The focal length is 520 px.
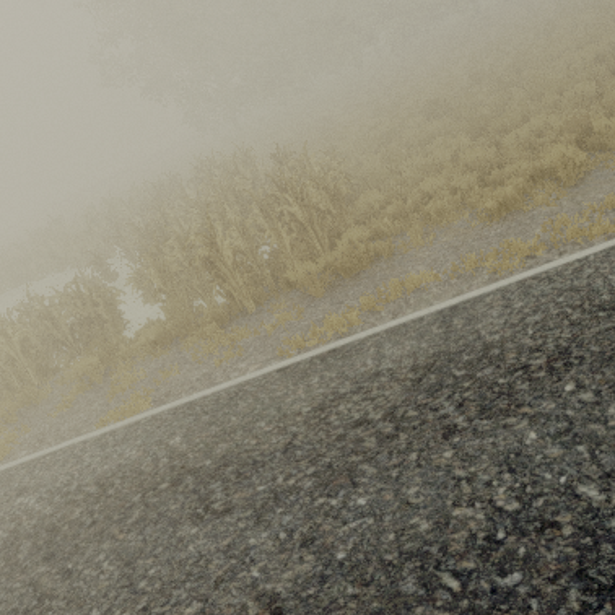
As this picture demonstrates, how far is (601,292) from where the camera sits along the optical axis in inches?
209

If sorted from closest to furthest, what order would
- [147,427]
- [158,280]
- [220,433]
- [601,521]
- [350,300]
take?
[601,521], [220,433], [147,427], [350,300], [158,280]

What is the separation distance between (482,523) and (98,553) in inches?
140

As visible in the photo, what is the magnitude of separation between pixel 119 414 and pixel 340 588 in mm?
5069

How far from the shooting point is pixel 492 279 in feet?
22.0

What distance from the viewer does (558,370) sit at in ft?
15.2

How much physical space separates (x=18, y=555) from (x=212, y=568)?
266cm

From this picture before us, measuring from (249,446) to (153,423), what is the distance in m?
1.97

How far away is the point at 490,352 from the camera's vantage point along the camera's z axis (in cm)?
522

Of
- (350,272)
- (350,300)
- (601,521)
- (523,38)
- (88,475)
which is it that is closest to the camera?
(601,521)

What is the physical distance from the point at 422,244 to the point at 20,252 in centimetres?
2430

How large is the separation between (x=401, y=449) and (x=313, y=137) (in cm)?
1848

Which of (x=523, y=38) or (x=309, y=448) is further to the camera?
(x=523, y=38)

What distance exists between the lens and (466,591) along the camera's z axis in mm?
3373

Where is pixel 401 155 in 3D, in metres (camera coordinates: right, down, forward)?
(2.28, -3.78, 12.72)

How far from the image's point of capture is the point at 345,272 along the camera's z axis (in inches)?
339

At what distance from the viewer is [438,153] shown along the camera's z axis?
1117 centimetres

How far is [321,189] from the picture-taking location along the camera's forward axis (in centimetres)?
1005

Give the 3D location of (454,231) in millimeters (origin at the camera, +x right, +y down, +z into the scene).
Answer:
(2340, -1240, 8421)

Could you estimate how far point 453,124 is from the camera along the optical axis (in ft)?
42.3

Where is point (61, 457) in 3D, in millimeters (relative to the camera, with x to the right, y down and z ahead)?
(-3413, 2052, 7183)

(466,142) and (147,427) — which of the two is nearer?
(147,427)

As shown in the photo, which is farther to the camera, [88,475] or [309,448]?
[88,475]
